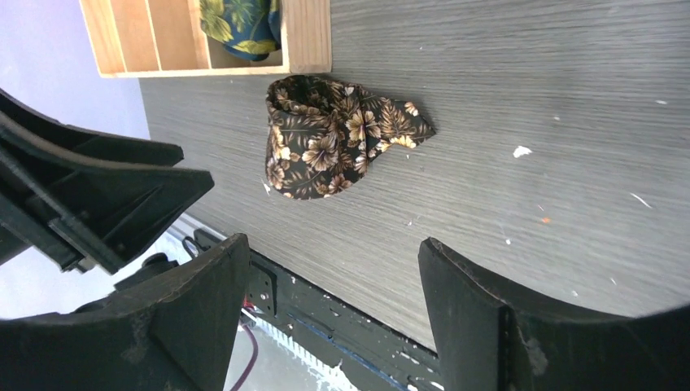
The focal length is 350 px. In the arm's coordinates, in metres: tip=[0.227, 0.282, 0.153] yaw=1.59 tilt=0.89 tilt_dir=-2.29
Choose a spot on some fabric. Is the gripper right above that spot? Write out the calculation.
Fabric: pixel (336, 125)
Where the gripper would land: (469, 177)
Gap right in the image: about -0.085 m
Gap up in the image: about 0.033 m
Image right, in the arm's axes = (cos(yaw), sin(yaw)) = (cos(1.59), sin(1.59)) = (-0.019, 1.000)
Image up, in the arm's axes = (-sin(yaw), cos(yaw)) = (-1.000, -0.019)
Move = gap right * image right + gap up * image up = -0.085 * (-0.019, 1.000) + 0.033 * (-1.000, -0.019) = (-0.031, -0.086) m
Goal = tip + move = (0.227, 0.282) + (-0.031, -0.086) = (0.196, 0.196) m
Distance to move = sqrt((-0.031)^2 + (-0.086)^2) = 0.091 m
Lined up (within 0.02 m)? 0.091 >= 0.02, so no
